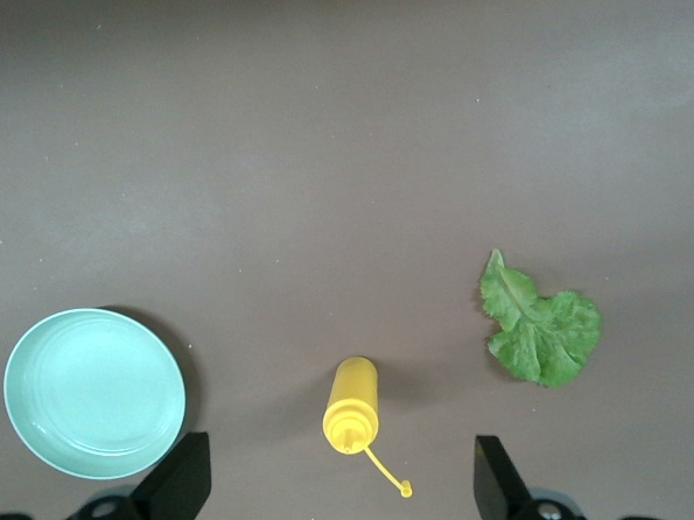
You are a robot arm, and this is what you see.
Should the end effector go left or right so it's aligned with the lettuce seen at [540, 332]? right
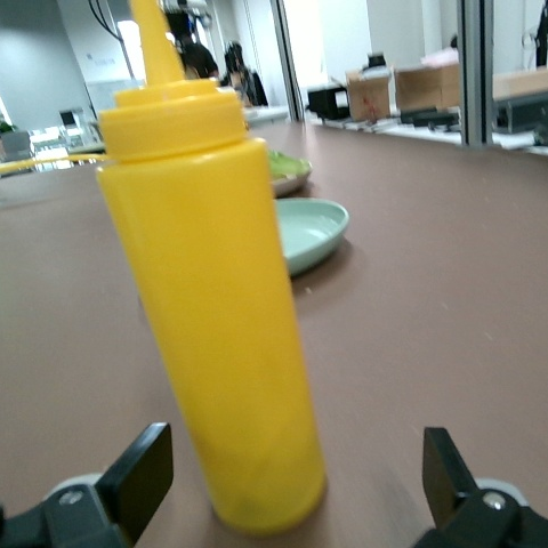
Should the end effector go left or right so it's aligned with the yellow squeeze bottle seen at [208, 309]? left
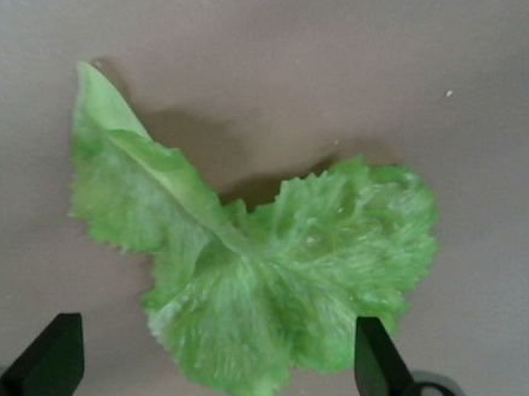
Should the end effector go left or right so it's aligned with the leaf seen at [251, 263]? right
